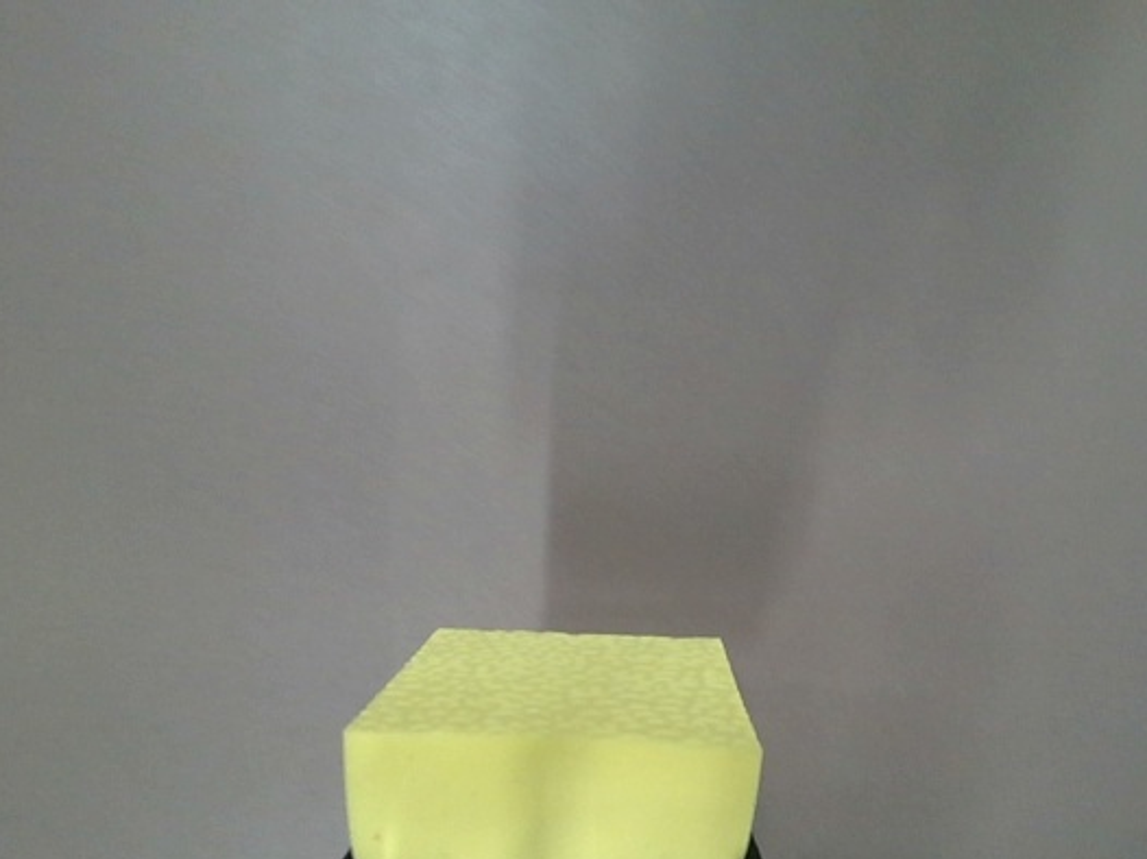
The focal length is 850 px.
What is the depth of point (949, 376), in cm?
23.4
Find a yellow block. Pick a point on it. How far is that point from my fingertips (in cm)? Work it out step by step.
Where the fingertips would meet: at (560, 833), depth ≈ 16.4 cm
Yellow block: at (550, 785), depth ≈ 11.8 cm
Forward = object depth - fingertip depth = 11.8 - 16.4 = -4.6 cm
Right of the fingertips ≈ 0.2 cm
Down from the fingertips ≈ -2.3 cm
Total distance = √(forward² + right² + down²) = √((-4.6)² + 0.2² + (-2.3)²) = 5.1 cm
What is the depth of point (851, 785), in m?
0.256
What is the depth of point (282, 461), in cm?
24.1
